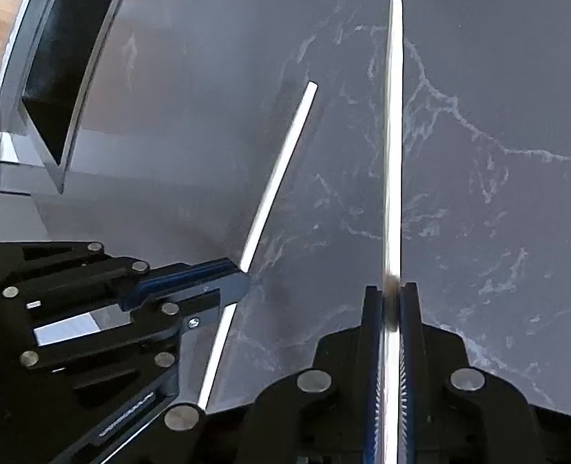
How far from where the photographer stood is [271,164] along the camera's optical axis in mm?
203

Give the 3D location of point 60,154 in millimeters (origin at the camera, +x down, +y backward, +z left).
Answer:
(-80, -433, 264)

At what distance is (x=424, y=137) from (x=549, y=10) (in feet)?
0.228

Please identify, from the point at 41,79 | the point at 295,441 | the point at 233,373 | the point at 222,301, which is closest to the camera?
the point at 295,441

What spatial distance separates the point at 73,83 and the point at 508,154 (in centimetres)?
46.6

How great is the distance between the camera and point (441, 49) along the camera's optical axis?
0.145 meters

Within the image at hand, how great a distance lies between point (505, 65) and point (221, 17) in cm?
18.1

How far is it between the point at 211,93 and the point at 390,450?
0.676 feet

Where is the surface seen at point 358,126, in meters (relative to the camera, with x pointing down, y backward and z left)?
(-0.044, -0.170, -0.030)

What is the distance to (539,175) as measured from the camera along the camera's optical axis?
121 millimetres

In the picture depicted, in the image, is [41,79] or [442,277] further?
[41,79]

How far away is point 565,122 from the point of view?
0.114 m

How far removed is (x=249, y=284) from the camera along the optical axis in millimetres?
197

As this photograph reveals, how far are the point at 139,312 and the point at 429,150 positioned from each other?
0.127 meters

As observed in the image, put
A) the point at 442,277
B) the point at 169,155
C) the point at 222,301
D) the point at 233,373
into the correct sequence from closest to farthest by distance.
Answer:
1. the point at 442,277
2. the point at 222,301
3. the point at 233,373
4. the point at 169,155

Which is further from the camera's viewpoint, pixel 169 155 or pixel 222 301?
pixel 169 155

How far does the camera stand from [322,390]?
79 millimetres

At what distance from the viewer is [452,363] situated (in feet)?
0.279

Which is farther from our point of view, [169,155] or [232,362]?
[169,155]

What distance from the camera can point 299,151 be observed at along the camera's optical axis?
19.1 centimetres

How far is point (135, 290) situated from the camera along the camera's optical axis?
167 millimetres

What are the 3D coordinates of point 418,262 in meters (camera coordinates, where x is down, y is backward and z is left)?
(0.012, -0.152, -0.049)
